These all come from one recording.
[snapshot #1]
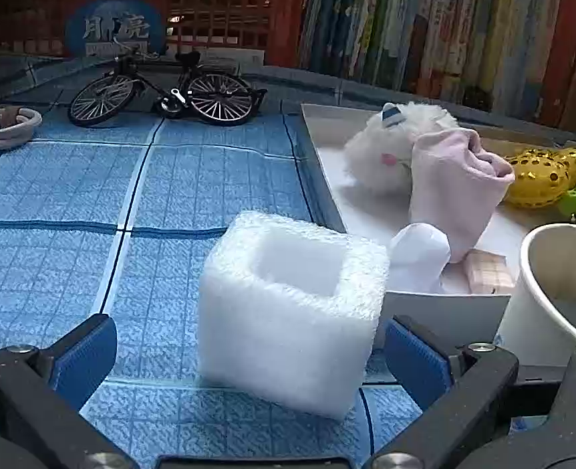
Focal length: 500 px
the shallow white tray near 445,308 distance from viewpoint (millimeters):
210
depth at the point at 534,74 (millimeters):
585
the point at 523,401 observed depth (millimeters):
90
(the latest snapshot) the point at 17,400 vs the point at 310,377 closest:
point at 17,400
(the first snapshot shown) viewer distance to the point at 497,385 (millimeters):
84
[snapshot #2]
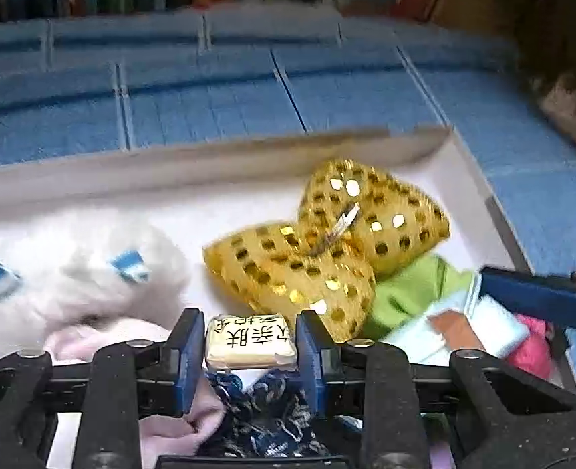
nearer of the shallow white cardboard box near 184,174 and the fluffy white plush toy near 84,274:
fluffy white plush toy
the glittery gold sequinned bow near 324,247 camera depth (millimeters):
226
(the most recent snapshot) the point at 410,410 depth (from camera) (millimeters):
78
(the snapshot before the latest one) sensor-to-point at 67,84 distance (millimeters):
440
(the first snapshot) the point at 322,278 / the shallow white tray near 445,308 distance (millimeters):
68
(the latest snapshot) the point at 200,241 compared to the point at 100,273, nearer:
point at 100,273
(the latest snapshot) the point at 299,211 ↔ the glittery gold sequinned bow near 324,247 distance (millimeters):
35
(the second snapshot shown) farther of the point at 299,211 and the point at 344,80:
point at 344,80
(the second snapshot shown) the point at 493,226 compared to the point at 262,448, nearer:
point at 262,448
